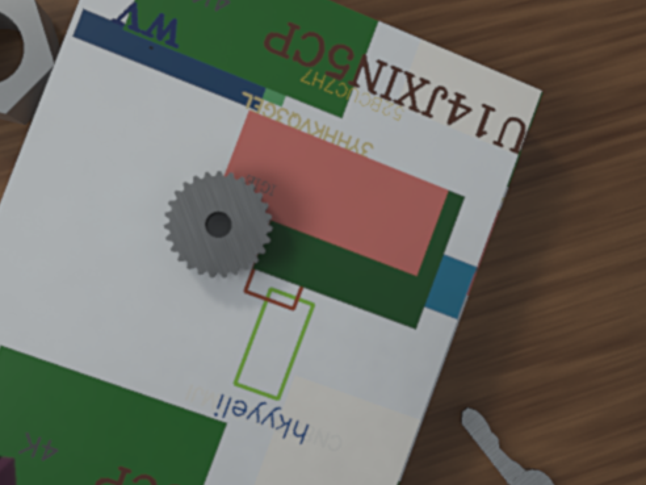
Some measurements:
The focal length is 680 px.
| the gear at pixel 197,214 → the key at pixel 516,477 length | 15.7 centimetres. |
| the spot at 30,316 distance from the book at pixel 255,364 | 7.1 centimetres. |
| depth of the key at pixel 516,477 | 25.7 centimetres. |
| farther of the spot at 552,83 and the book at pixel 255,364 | The spot at 552,83. |
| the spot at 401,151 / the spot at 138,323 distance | 10.0 centimetres. |
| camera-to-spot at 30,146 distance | 21.2 centimetres. |
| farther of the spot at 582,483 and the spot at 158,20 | The spot at 582,483. |
